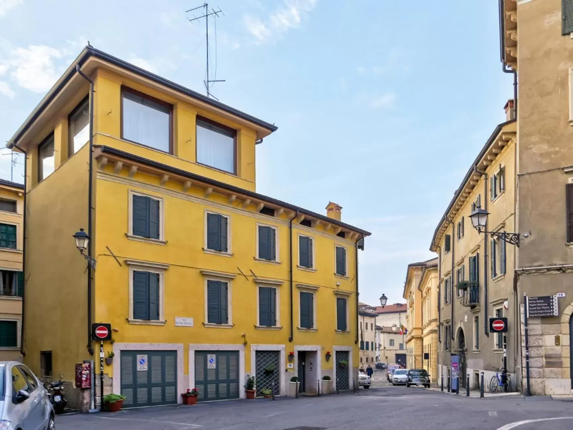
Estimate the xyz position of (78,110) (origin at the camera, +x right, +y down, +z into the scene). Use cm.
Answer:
(-769, -387, 2356)

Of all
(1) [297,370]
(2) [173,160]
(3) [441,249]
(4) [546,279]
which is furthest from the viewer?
(3) [441,249]

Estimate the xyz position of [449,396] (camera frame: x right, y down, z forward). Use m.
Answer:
(5.70, 6.37, 22.55)

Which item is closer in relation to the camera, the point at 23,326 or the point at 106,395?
the point at 106,395

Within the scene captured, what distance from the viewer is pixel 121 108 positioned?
22762 millimetres

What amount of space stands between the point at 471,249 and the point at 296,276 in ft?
28.9

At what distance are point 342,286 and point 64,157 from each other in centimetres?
1524

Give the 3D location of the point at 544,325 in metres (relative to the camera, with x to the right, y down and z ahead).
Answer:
(7.63, 3.26, 19.10)

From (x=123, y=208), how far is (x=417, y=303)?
2135 inches

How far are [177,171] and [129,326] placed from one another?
5658 millimetres

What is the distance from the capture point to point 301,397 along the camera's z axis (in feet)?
89.6

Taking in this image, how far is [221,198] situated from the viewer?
83.2 ft

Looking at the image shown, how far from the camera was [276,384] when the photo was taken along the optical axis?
89.5 ft

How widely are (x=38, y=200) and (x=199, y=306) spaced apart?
815 cm

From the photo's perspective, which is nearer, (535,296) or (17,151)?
(535,296)

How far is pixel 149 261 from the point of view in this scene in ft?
72.3

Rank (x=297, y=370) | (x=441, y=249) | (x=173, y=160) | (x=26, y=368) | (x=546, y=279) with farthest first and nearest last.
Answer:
1. (x=441, y=249)
2. (x=297, y=370)
3. (x=173, y=160)
4. (x=546, y=279)
5. (x=26, y=368)

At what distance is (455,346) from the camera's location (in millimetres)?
35979

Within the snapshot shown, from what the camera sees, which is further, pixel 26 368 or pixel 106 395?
pixel 106 395

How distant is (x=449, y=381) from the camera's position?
31.8 metres

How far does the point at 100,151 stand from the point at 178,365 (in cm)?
791

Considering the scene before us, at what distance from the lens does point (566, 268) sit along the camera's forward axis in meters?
18.8

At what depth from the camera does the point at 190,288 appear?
23474mm
